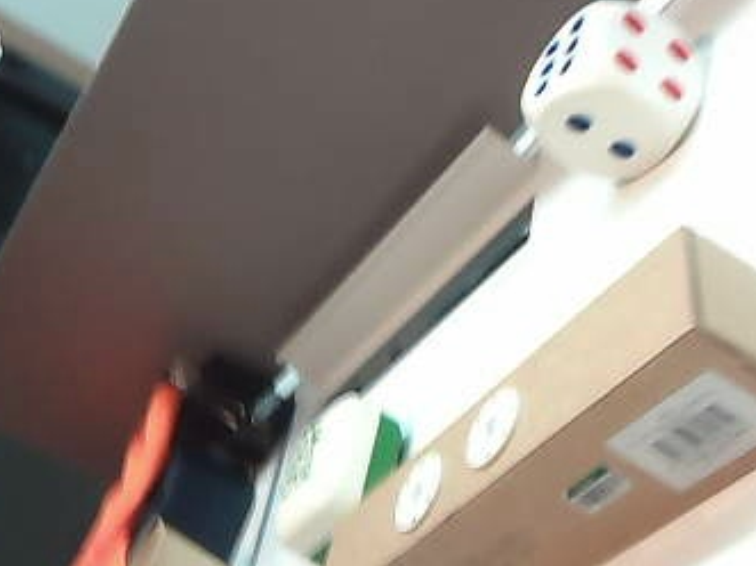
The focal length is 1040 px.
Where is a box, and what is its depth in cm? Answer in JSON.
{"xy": [690, 373], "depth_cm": 39.2}
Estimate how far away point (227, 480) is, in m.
1.020
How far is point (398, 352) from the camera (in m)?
0.898
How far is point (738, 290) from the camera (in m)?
0.410
